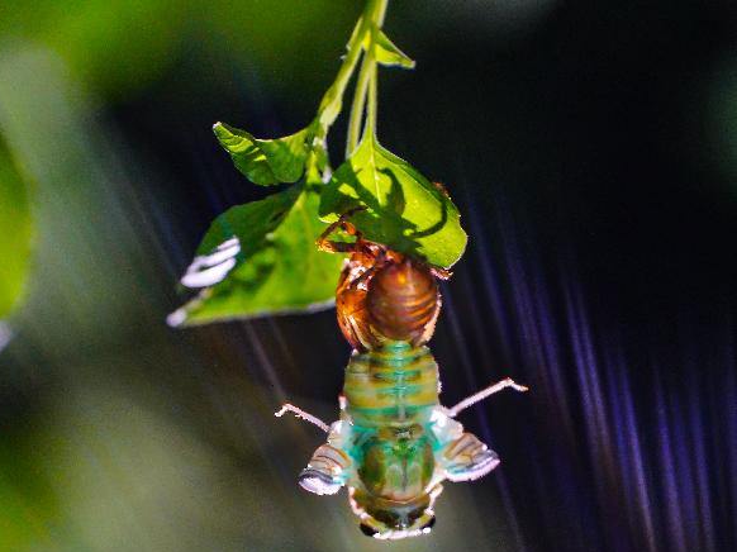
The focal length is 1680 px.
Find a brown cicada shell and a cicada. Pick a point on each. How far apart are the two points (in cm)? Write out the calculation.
Brown cicada shell: at (383, 293), depth ≈ 22.4 cm
Cicada: at (393, 396), depth ≈ 23.3 cm
Gap in the image plane ≈ 1.4 cm
Depth gap = 23.3 − 22.4 = 0.9 cm
Straight-line distance = √(gap in the image plane² + depth gap²) = √(1.4² + 0.9²) = 1.7 cm
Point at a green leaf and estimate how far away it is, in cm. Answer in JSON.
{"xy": [262, 261], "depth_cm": 22.0}
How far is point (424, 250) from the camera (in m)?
0.217
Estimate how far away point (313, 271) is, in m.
0.230
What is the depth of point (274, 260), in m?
0.222
